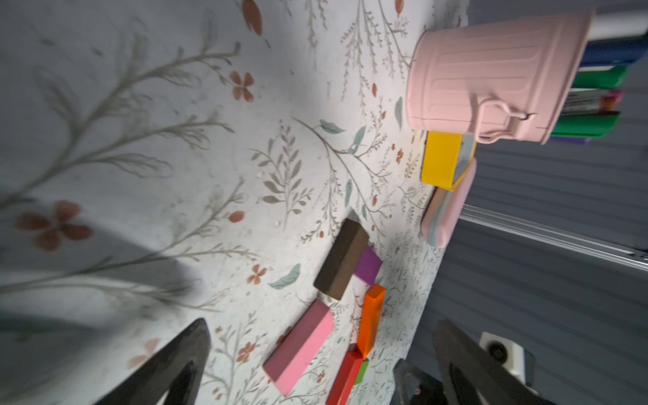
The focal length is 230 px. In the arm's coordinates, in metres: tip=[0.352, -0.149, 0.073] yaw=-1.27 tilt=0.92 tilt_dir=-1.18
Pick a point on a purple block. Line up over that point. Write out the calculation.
Purple block: pixel (370, 263)
Spot straight below the gripper: (245, 275)
Offset right in the image ≈ 0.123 m
Offset up in the image ≈ -0.057 m, ignoring height (the point only appears above the landing spot because of the viewpoint)
Image right, in the arm's axes = (cos(yaw), sin(yaw)) = (cos(-1.27), sin(-1.27)) = (0.296, -0.955)
Image up, in the arm's axes = (-sin(yaw), cos(yaw)) = (0.955, 0.296)
Move = offset right × image right + offset up × image up = 0.123 × (0.296, -0.955) + (-0.057) × (0.955, 0.296) = (-0.018, -0.134) m
Goal = tip + move = (0.352, -0.149) + (-0.018, -0.134) = (0.334, -0.283) m
Length of the move = √((-0.018)² + (-0.134)²) = 0.135 m
Lined up before moving (within 0.02 m)? 0.135 ≥ 0.02, so no
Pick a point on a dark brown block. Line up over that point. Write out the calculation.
Dark brown block: pixel (343, 259)
Spot straight below the gripper: (245, 275)
Offset right in the image ≈ 0.075 m
Offset up in the image ≈ -0.025 m, ignoring height (the point only appears above the landing spot because of the viewpoint)
Image right, in the arm's axes = (cos(yaw), sin(yaw)) = (cos(-1.27), sin(-1.27)) = (0.296, -0.955)
Image up, in the arm's axes = (-sin(yaw), cos(yaw)) = (0.955, 0.296)
Move = offset right × image right + offset up × image up = 0.075 × (0.296, -0.955) + (-0.025) × (0.955, 0.296) = (-0.002, -0.079) m
Goal = tip + move = (0.352, -0.149) + (-0.002, -0.079) = (0.350, -0.228) m
Length of the move = √((-0.002)² + (-0.079)²) = 0.079 m
Lined up before moving (within 0.02 m)? 0.079 ≥ 0.02, so no
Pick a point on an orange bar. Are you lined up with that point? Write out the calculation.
Orange bar: pixel (374, 297)
Spot straight below the gripper: (245, 275)
Offset right in the image ≈ 0.150 m
Offset up in the image ≈ -0.121 m
Image right, in the arm's axes = (cos(yaw), sin(yaw)) = (cos(-1.27), sin(-1.27)) = (0.296, -0.955)
Image up, in the arm's axes = (-sin(yaw), cos(yaw)) = (0.955, 0.296)
Move = offset right × image right + offset up × image up = 0.150 × (0.296, -0.955) + (-0.121) × (0.955, 0.296) = (-0.071, -0.179) m
Goal = tip + move = (0.352, -0.149) + (-0.071, -0.179) = (0.281, -0.328) m
Length of the move = √((-0.071)² + (-0.179)²) = 0.193 m
Lined up (within 0.02 m)? 0.193 ≥ 0.02, so no
